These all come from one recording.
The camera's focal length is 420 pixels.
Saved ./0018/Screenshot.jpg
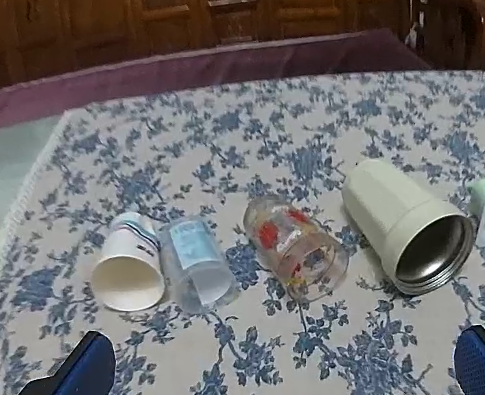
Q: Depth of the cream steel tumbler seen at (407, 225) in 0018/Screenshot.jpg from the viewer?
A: 0.338 metres
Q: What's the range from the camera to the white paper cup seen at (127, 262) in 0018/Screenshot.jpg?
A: 0.371 metres
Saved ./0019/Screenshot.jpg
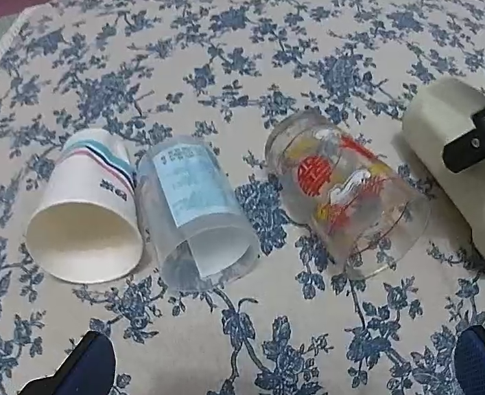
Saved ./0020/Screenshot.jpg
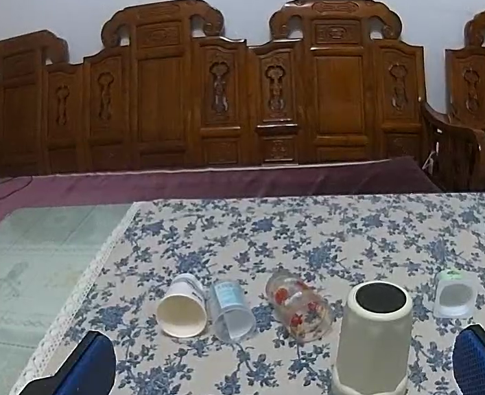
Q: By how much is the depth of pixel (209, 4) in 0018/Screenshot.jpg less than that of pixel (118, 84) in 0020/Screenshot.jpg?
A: 0.381 metres
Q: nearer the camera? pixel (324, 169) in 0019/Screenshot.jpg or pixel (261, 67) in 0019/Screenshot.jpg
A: pixel (324, 169) in 0019/Screenshot.jpg
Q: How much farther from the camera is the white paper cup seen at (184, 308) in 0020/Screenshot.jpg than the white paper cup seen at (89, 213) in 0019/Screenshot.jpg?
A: 0.337 metres
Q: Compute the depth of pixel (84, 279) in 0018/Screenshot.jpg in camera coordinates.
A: 0.434 metres
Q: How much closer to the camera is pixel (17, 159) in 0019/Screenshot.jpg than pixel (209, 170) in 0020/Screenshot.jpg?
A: 1.272 metres
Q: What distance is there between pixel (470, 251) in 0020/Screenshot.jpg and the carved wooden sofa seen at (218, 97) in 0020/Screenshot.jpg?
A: 1.186 metres
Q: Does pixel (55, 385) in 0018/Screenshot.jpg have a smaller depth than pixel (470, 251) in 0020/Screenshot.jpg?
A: yes
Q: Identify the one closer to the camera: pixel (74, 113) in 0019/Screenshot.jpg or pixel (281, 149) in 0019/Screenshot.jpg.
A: pixel (281, 149) in 0019/Screenshot.jpg
